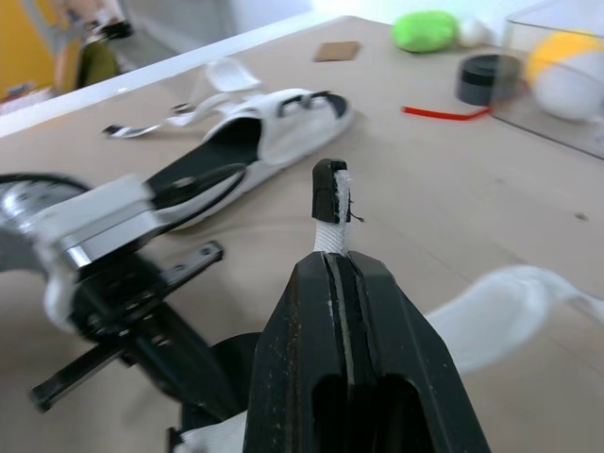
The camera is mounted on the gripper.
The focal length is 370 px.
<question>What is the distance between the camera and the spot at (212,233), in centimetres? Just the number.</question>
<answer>31.1</answer>
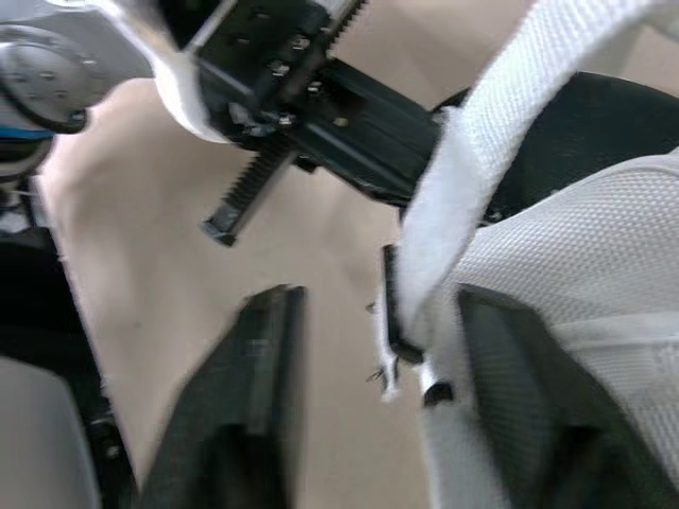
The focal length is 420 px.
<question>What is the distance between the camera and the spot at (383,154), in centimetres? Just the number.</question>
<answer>12.4</answer>
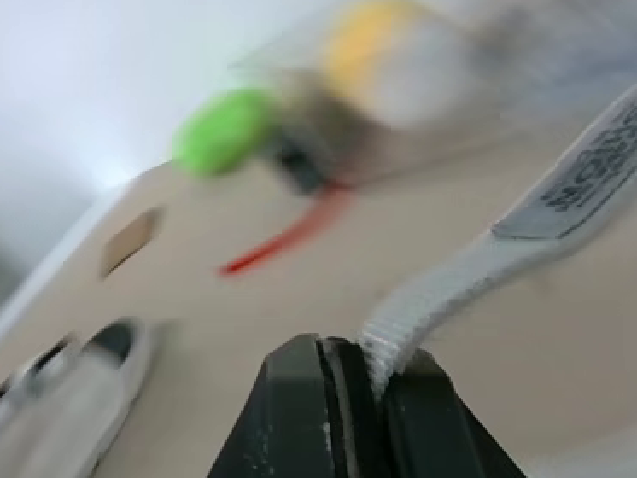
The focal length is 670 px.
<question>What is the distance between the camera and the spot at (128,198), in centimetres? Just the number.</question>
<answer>80.2</answer>
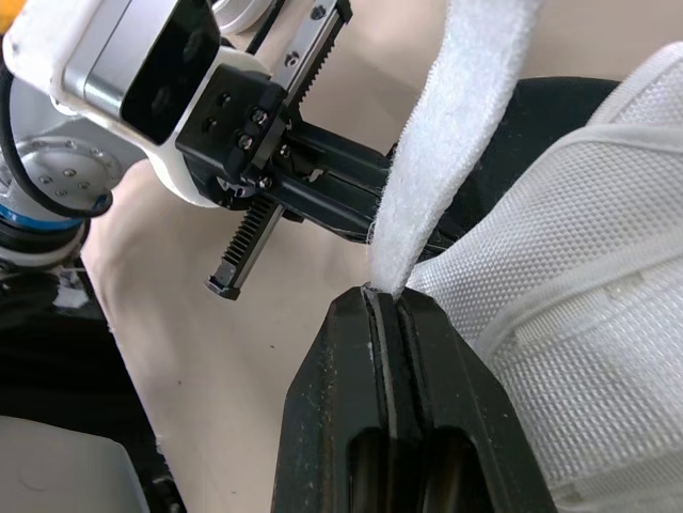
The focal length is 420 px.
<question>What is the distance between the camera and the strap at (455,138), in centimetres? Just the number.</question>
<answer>7.0</answer>
